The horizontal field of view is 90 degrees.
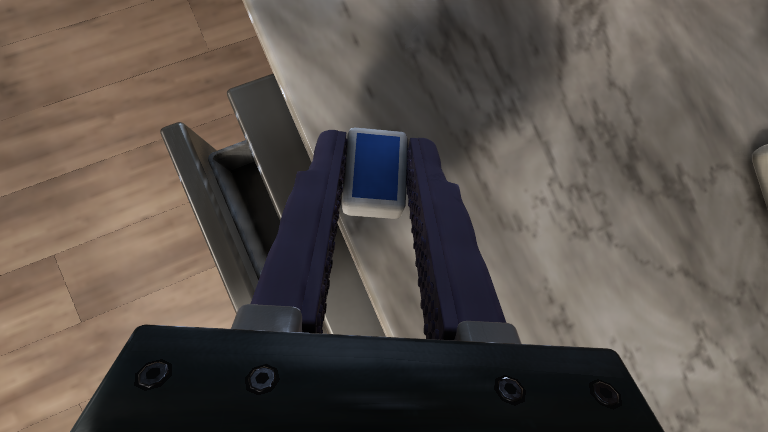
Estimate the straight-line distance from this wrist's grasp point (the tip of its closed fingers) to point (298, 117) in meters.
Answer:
0.075

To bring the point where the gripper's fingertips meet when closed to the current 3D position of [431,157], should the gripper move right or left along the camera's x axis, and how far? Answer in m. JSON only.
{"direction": "right", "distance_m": 0.021}

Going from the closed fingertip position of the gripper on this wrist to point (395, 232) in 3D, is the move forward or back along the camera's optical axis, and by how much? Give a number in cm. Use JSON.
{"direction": "forward", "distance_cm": 5.4}

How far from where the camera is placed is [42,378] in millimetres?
984

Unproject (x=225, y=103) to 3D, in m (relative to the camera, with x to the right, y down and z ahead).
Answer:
(-0.452, -0.321, 1.097)

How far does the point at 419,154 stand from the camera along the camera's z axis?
149mm

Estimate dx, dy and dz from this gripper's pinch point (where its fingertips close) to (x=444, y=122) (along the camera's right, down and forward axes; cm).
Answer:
(3.9, -2.8, 6.3)

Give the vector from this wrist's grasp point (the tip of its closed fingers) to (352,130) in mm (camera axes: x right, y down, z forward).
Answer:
(-10, -8, -5)

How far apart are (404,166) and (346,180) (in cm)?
2.5

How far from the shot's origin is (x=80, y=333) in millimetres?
1004

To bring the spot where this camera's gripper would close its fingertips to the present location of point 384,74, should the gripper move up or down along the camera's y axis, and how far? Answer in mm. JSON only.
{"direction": "up", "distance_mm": 56}

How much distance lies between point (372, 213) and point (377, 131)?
0.035 m

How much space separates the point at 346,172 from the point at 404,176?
0.024 m

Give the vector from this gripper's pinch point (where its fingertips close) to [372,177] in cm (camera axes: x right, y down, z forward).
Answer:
(-0.1, 1.2, -1.1)

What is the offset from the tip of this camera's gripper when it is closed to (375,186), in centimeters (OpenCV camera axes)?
(0.0, 1.6, -1.2)

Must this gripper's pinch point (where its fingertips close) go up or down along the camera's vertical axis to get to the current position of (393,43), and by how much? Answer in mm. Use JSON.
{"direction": "up", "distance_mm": 75}

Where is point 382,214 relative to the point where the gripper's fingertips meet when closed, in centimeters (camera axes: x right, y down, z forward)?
(0.3, 2.7, -0.6)

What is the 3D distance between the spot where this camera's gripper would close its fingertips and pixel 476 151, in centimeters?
8.7

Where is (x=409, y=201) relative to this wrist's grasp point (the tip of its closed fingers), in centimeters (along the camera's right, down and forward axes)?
(1.3, 2.2, -2.2)

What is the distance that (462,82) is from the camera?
23.2 cm
